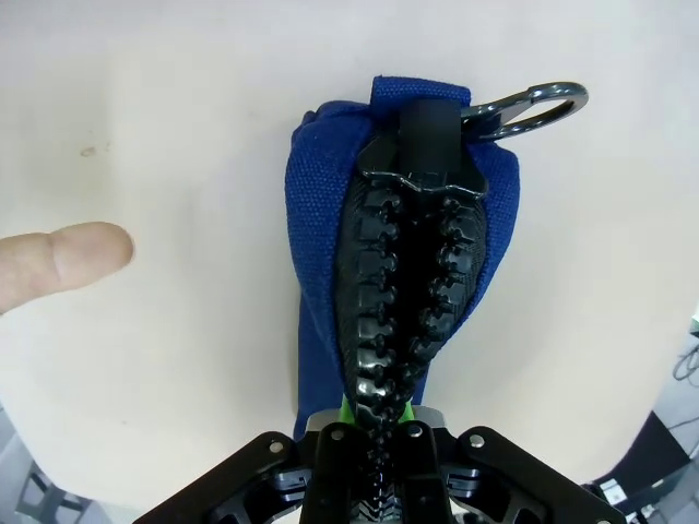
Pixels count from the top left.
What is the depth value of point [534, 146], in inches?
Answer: 7.2 inches
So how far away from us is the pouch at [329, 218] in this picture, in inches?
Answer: 3.8 inches
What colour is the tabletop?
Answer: The tabletop is a pale cream or off-white colour.
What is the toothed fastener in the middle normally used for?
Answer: Opening and closing a bag
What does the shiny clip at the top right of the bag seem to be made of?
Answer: Dark polished metal
